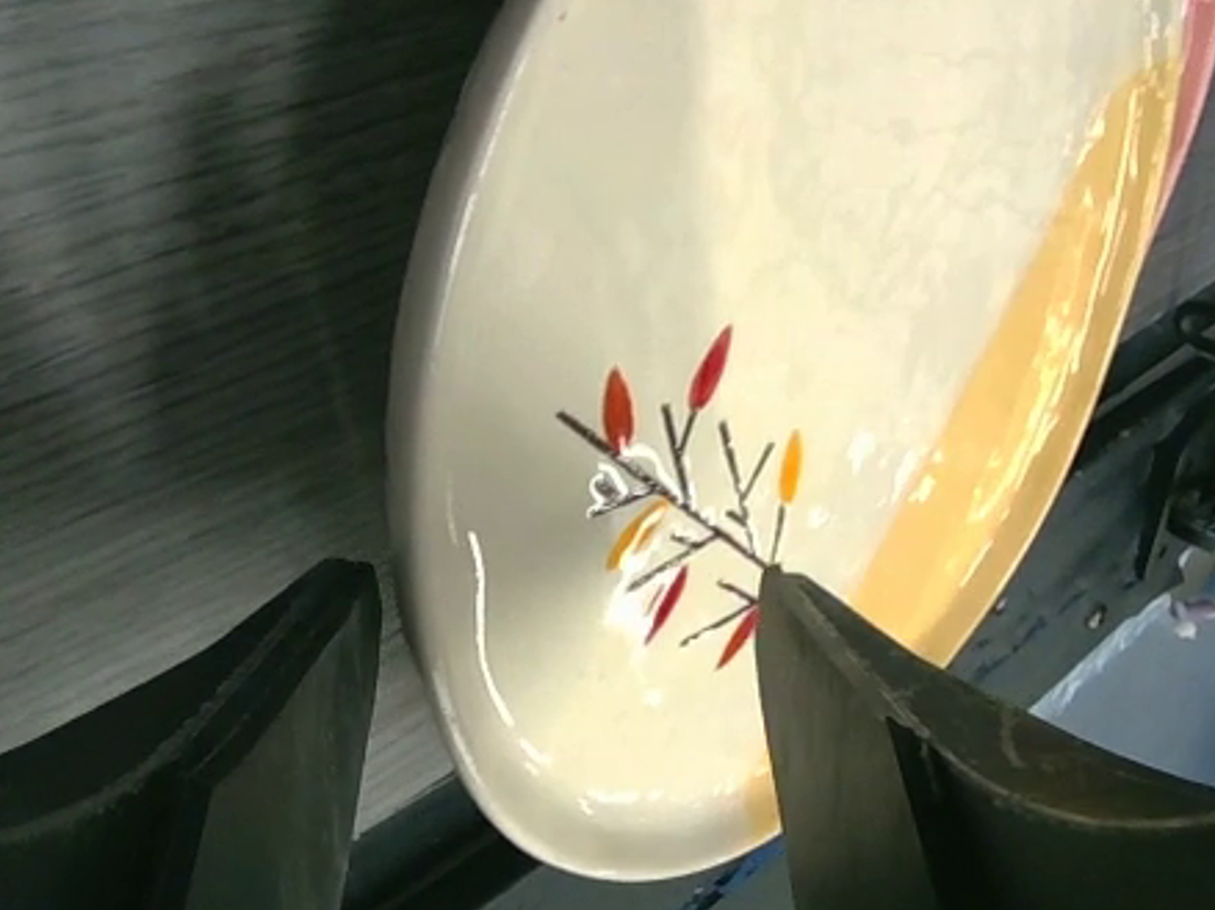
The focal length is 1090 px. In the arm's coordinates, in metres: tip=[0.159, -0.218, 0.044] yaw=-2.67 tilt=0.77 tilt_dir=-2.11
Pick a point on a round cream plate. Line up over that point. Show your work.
Round cream plate: pixel (798, 181)
Going straight down, the gripper lands at: (510, 550)
Gap right in the picture ~ 0.060 m
Gap up in the picture ~ 0.045 m
Picture right, in the arm's axes = (cos(yaw), sin(yaw)) = (cos(-2.67), sin(-2.67)) = (-0.891, -0.454)
Picture up, in the arm's axes = (-sin(yaw), cos(yaw)) = (0.454, -0.891)
Move = gap right * picture right + gap up * picture up = 0.060 * (-0.891, -0.454) + 0.045 * (0.454, -0.891) = (-0.033, -0.067) m
Goal = tip + move = (0.159, -0.218) + (-0.033, -0.067) = (0.126, -0.285) m
Length of the move = sqrt((-0.033)**2 + (-0.067)**2) = 0.075 m
Lined up before moving (within 0.02 m)? 0.075 >= 0.02, so no
